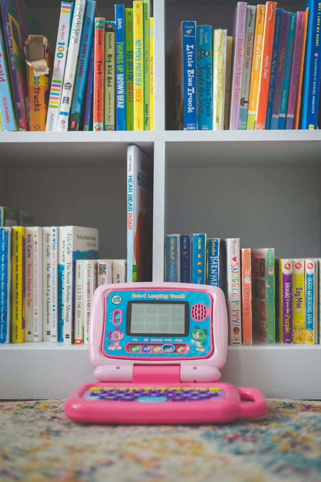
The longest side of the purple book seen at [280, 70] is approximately 182 mm.
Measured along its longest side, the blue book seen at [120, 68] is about 193 mm.
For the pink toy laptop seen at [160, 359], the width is 247 mm.
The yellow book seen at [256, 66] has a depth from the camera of 955 mm.
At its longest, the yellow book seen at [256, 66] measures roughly 191 mm.
